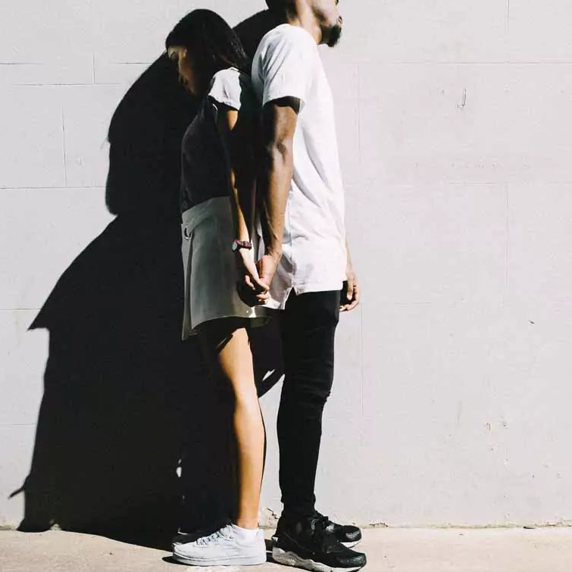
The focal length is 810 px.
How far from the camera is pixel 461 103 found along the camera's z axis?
3.10 meters

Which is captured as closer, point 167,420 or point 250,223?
point 250,223

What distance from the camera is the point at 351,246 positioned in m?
3.15

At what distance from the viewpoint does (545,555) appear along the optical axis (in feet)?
9.87

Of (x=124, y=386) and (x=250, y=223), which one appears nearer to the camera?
(x=250, y=223)

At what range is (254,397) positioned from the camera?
9.43 feet

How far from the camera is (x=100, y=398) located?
3198 millimetres

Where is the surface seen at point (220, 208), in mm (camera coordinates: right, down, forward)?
(-225, -264, 2764)

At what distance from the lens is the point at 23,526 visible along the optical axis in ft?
10.5

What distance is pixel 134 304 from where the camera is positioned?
10.4ft

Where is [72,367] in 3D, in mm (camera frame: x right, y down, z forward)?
(-839, 318, 3181)

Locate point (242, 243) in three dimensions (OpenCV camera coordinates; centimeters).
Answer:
(-14, -14, 262)

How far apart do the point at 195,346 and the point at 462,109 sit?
1378mm

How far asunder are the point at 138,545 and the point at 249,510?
20.1 inches

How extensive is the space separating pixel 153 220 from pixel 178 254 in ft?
0.55

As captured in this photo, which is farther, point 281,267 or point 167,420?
point 167,420

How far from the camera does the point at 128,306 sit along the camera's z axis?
10.4ft

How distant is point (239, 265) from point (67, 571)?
4.07ft

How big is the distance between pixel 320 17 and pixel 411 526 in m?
1.97

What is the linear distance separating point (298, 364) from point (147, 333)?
0.69m

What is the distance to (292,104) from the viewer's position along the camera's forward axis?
8.49ft
